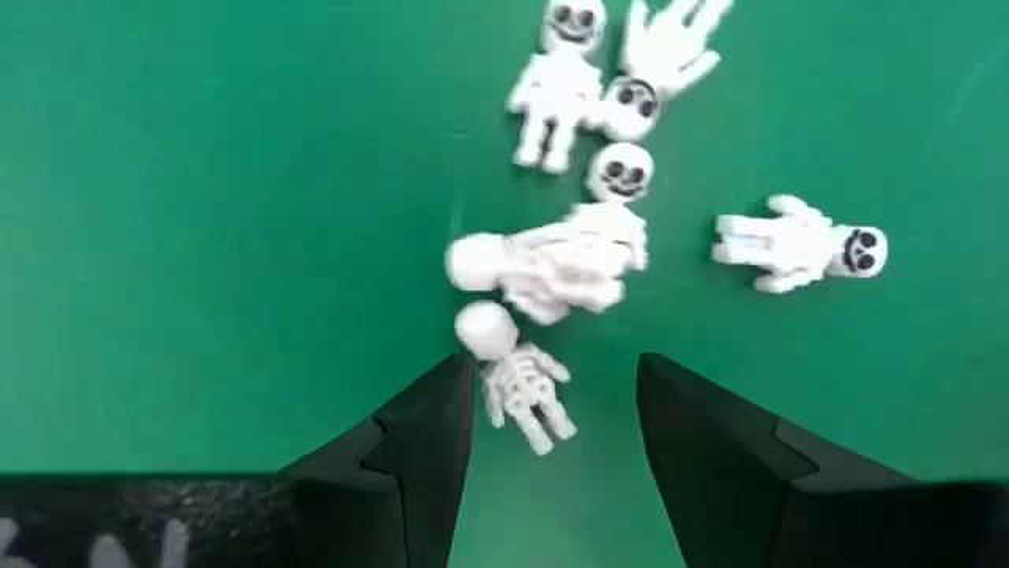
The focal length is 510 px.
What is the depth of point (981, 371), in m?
0.12
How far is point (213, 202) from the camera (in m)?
0.11
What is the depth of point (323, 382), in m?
0.11
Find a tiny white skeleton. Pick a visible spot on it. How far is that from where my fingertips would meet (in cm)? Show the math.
Where the fingertips would meet: pixel (556, 374), depth ~ 10.9 cm
Tiny white skeleton: pixel (804, 246), depth ~ 10.7 cm
Forward = object depth - fingertip depth = 10.7 - 10.9 = -0.2 cm
Right of the fingertips ~ 5.2 cm
Down from the fingertips ~ -2.7 cm
Distance = sqrt(forward**2 + right**2 + down**2) = sqrt((-0.2)**2 + 5.2**2 + (-2.7)**2) = 5.9 cm
